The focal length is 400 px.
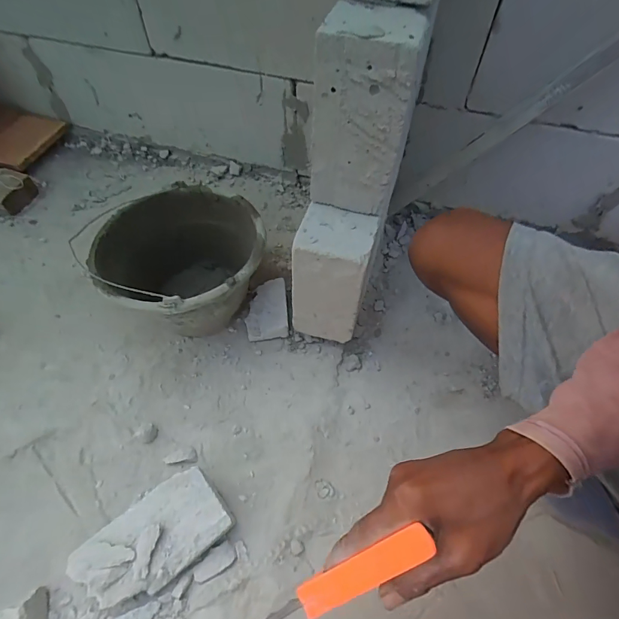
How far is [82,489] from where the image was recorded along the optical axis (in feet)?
1.762

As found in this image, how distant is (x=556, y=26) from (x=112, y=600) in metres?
0.898

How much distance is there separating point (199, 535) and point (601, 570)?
0.487 m

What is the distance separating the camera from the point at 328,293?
552 millimetres

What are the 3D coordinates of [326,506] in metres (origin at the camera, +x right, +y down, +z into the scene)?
(0.023, 0.266, 0.537)

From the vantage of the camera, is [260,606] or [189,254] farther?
[189,254]

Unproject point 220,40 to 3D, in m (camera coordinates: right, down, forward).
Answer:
(-0.140, -0.422, 0.622)

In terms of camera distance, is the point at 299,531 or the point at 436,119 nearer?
the point at 299,531

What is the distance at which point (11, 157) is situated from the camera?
2.912 feet

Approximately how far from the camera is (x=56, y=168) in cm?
90.6

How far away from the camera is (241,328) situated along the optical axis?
2.261ft

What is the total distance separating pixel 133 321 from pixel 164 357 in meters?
0.093

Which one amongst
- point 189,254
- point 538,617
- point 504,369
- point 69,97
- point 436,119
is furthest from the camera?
point 69,97

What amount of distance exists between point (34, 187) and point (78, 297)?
0.317 m

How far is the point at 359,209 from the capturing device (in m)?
0.516

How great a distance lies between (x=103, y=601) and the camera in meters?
0.438

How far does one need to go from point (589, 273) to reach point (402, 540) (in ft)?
0.993

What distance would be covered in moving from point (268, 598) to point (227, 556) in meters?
0.067

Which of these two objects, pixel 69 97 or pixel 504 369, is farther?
pixel 69 97

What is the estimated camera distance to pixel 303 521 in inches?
20.61

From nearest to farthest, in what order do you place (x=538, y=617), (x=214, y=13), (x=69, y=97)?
(x=538, y=617) < (x=214, y=13) < (x=69, y=97)

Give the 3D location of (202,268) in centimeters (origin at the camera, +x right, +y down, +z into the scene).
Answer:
(-20.3, -7.7, 74.8)

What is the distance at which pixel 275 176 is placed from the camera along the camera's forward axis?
88.6 centimetres
